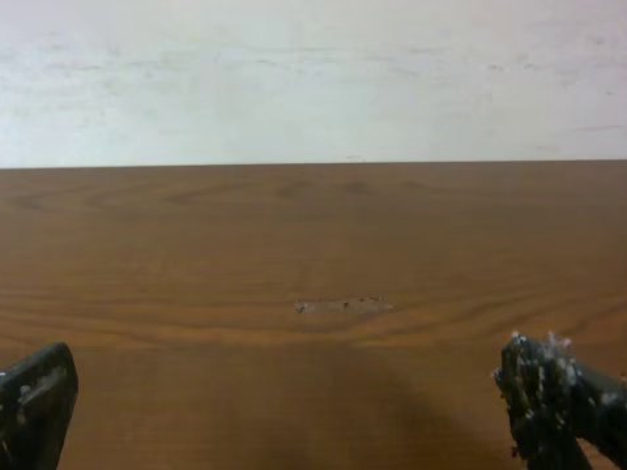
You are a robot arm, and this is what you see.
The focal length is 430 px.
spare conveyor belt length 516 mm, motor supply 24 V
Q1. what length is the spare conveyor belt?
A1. 516 mm

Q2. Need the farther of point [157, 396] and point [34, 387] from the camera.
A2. Point [157, 396] is farther.

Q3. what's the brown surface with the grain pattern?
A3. It looks like a wooden or wood-effect panel or tabletop.

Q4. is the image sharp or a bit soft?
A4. It's a bit soft, with fine detail slightly blurred.

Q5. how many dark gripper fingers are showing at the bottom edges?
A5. Two, one on the left and one on the right.

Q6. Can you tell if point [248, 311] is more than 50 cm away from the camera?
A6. No.

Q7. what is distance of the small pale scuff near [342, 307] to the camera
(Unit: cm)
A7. About 35.5 cm.

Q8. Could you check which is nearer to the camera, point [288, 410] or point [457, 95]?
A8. Point [288, 410] is closer to the camera.

